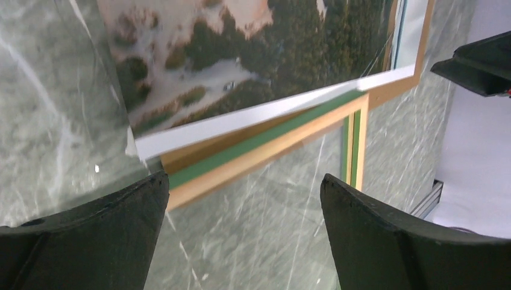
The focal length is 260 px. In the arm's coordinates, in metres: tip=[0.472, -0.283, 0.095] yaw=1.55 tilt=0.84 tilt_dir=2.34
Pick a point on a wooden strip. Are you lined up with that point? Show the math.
Wooden strip: at (269, 152)
Where the gripper would land if it went straight down: (189, 144)
Gap right in the image ≈ 0.063 m
Gap up in the image ≈ -0.015 m
Image right, in the arm's axes = (cos(yaw), sin(yaw)) = (cos(1.55), sin(1.55)) = (0.021, 1.000)
Image up, in the arm's axes = (-sin(yaw), cos(yaw)) = (-1.000, 0.021)
Move = gap right × image right + gap up × image up = 0.063 × (0.021, 1.000) + (-0.015) × (-1.000, 0.021) = (0.016, 0.063) m
New position = tip + move = (0.472, -0.283) + (0.016, 0.063) = (0.488, -0.220) m
Distance to move = √(0.016² + 0.063²) = 0.065 m
Lined up (within 0.02 m)? 0.065 ≥ 0.02, so no
